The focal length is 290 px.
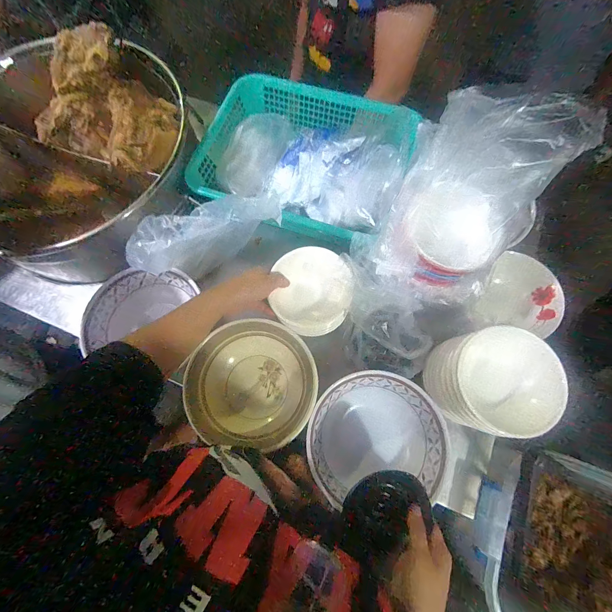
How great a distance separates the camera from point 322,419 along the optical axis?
43.6 centimetres

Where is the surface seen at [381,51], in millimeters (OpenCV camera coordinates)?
(172, -573, 660)

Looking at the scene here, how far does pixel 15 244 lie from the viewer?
46.3cm

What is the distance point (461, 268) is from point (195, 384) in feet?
1.335

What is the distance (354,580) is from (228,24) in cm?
115.1

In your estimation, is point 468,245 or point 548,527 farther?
point 548,527

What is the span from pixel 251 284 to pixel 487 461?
45.4cm

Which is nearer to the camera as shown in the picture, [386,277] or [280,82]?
[386,277]

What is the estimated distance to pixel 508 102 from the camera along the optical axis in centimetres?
28.4

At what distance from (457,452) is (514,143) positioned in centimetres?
42.3

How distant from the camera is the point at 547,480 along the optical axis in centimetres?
52.3

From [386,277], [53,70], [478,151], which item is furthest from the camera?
[53,70]

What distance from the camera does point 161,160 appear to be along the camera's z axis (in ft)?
1.625

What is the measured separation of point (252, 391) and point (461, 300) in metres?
0.352

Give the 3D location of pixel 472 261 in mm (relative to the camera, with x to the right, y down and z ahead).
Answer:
(198, -52, 342)

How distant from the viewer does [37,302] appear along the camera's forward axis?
0.545 m

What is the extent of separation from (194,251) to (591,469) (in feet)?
2.664

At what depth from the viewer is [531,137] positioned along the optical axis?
0.956 feet

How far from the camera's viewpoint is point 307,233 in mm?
533

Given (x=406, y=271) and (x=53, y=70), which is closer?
(x=406, y=271)

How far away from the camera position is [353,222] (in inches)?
18.13

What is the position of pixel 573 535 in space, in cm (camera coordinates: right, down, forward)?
(48.0, 41.4, 50.3)

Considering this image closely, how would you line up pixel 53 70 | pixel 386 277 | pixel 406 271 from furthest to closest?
1. pixel 53 70
2. pixel 386 277
3. pixel 406 271
